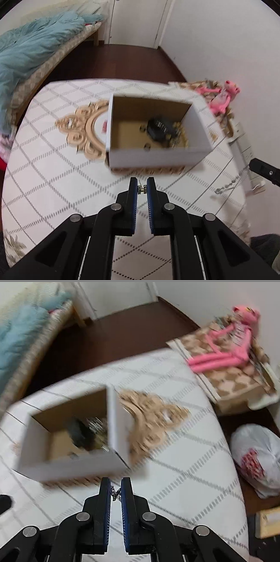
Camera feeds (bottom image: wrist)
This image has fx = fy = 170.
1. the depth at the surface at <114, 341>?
Around 1450 mm
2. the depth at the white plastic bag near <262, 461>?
Around 425 mm
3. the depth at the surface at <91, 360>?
Around 1341 mm
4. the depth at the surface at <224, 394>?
Around 567 mm
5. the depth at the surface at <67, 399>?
Around 276 mm
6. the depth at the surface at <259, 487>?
Around 475 mm
